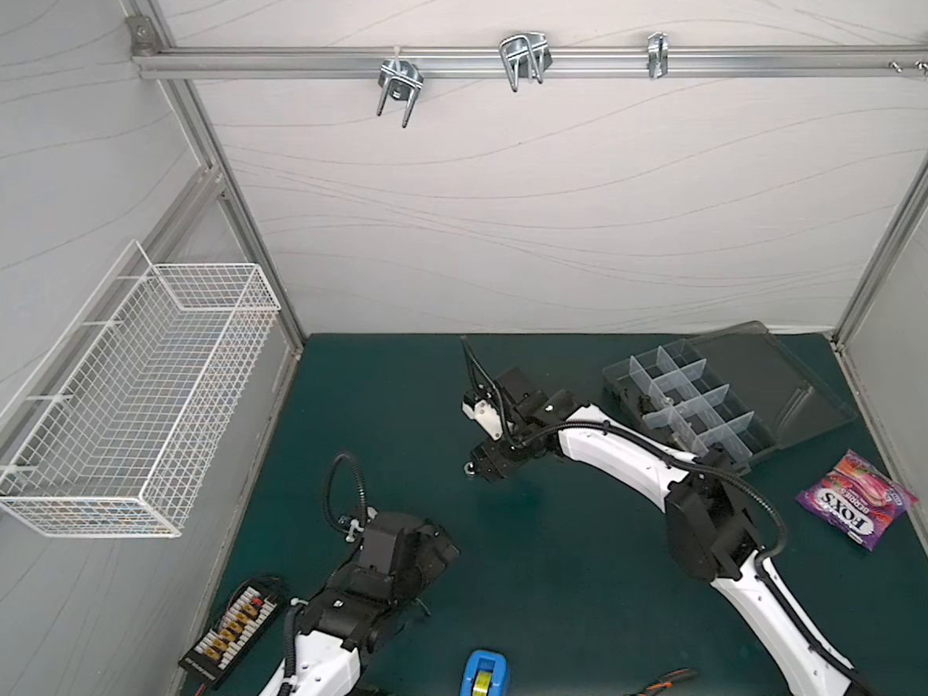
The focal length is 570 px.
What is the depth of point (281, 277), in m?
1.16
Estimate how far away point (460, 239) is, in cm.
108.3
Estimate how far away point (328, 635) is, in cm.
56.2
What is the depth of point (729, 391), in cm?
110.5
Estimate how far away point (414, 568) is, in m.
0.74
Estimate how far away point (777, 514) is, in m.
0.55
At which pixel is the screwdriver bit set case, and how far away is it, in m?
(253, 601), 0.865 m
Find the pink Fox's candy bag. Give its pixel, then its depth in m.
(860, 500), 0.966 m
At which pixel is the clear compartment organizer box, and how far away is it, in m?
(741, 393), 1.099 m
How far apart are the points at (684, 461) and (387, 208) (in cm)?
71.9
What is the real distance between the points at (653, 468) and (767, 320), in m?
0.75
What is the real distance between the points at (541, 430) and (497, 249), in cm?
49.4
